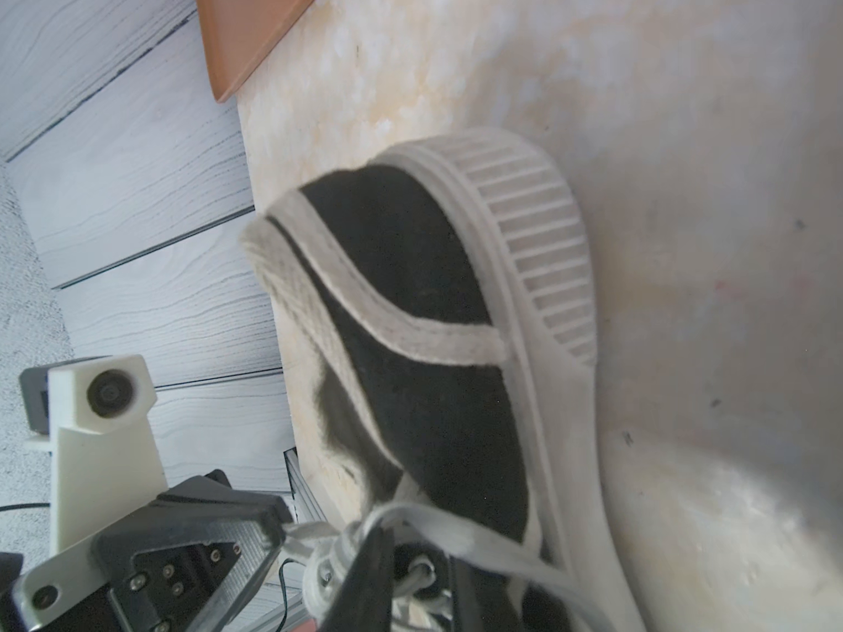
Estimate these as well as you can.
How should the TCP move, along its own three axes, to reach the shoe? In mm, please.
1 mm to the left, then 63 mm up, then 15 mm forward

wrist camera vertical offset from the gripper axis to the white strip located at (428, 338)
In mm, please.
49 mm up

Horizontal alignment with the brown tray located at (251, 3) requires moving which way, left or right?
left

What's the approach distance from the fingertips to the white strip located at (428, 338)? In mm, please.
7 mm

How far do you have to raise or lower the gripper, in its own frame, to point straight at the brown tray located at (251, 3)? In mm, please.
161 mm up

